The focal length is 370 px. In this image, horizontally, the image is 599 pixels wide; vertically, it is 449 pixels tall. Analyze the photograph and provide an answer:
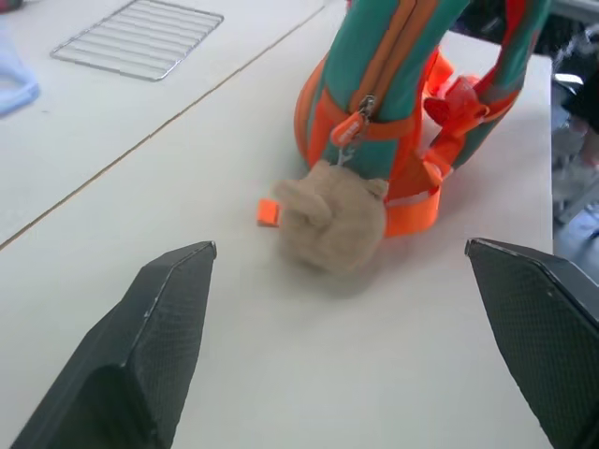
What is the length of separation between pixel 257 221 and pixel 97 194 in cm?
13.5

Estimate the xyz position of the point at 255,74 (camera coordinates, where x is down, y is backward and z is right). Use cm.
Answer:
(-18.4, -44.5, -5.4)

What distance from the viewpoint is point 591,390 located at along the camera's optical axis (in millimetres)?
59

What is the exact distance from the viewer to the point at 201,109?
387mm

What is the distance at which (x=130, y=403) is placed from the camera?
58 millimetres

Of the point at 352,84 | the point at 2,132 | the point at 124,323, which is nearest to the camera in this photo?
the point at 124,323

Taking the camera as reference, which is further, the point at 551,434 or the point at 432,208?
the point at 432,208

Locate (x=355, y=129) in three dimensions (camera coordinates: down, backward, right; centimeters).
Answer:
(-5.9, -22.5, 3.4)

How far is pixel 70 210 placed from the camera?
0.288m

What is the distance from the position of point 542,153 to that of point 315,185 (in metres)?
0.330

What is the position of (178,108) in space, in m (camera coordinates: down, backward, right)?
(-0.123, -0.384, -0.127)

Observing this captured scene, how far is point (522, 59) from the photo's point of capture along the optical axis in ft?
0.865

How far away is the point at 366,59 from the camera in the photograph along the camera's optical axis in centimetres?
20.7

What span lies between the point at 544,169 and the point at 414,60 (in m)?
0.284

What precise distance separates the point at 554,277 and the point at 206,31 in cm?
54.4

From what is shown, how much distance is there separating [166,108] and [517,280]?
381 mm

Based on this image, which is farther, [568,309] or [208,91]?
[208,91]

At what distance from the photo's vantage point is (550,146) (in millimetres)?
442

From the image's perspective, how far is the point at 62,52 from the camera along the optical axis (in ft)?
1.395

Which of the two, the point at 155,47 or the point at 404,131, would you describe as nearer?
the point at 404,131

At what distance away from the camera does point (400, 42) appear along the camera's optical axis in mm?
194

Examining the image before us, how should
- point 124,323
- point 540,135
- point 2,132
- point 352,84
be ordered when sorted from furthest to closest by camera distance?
1. point 540,135
2. point 2,132
3. point 352,84
4. point 124,323
